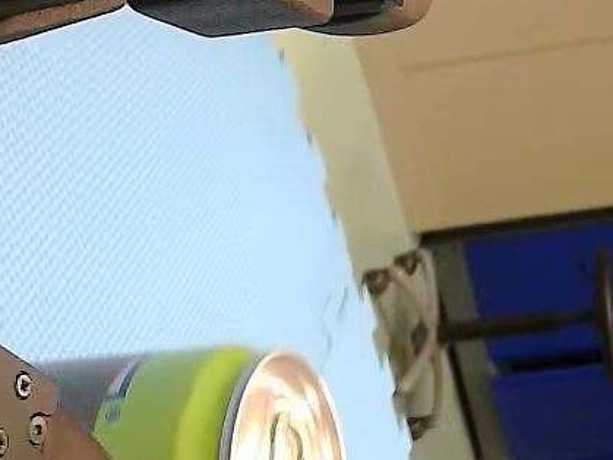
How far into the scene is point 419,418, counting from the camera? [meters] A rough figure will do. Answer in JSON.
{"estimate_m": 2.52}
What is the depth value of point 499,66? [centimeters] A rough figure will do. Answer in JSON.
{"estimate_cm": 247}
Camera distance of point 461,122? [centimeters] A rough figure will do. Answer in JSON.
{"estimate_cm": 258}
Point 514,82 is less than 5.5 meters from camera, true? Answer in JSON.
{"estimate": true}
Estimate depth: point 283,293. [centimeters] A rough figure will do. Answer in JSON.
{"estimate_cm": 55}
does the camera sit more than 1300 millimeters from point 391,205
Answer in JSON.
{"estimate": true}
